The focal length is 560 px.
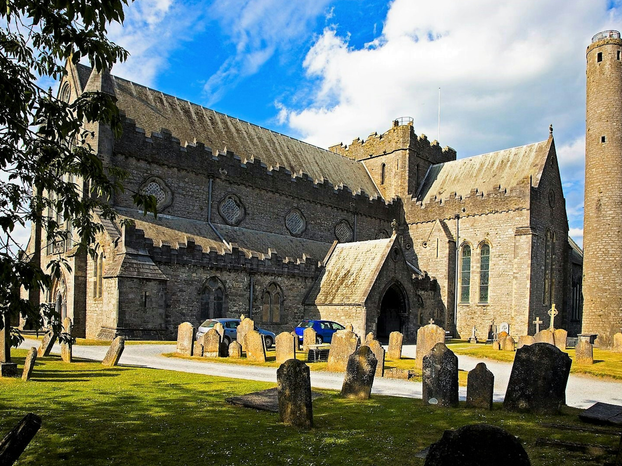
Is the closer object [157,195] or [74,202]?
[74,202]

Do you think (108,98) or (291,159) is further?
(291,159)

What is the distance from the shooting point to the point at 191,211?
28.8 metres

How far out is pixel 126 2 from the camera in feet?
17.2

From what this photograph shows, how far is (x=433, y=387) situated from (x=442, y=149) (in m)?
36.4

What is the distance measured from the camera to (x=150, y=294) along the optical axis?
904 inches

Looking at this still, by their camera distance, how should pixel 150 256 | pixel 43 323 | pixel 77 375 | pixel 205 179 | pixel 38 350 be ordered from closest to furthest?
pixel 43 323
pixel 77 375
pixel 38 350
pixel 150 256
pixel 205 179

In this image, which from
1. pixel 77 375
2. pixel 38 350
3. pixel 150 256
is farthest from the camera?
pixel 150 256

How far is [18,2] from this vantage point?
4.69 metres

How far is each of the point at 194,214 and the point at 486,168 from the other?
21029mm

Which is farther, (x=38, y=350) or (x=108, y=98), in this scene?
(x=38, y=350)

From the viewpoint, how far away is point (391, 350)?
62.5 feet

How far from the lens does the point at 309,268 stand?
29735 mm

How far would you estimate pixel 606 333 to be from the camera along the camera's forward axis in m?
26.2

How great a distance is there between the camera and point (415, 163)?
41.3m

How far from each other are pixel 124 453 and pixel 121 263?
16.8 meters

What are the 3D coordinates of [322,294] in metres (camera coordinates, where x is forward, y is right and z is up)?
(28.88, 0.61, -3.19)

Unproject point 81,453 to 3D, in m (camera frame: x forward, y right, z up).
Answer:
(6.38, -2.64, -2.53)

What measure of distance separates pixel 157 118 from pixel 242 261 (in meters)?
9.15

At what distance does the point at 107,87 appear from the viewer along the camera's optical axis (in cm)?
2728

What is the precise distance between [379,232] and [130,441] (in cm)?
3256

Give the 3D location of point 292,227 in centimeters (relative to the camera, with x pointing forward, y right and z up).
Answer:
(3343, -114, 33)

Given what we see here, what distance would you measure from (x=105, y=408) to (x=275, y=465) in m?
3.91
